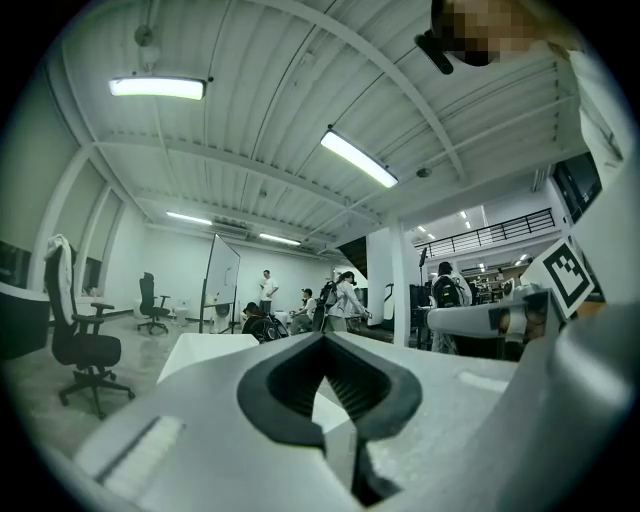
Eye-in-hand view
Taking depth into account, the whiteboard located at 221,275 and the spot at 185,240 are 10 ft apart.
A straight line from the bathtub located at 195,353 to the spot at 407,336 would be 10 ft long.
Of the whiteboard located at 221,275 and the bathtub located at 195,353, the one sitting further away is the whiteboard.
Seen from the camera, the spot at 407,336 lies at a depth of 7 ft.
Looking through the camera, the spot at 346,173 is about 7 ft away.
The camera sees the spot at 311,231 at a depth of 14 ft.
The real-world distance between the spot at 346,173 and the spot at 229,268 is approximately 8 ft.
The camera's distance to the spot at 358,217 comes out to 11 ft.
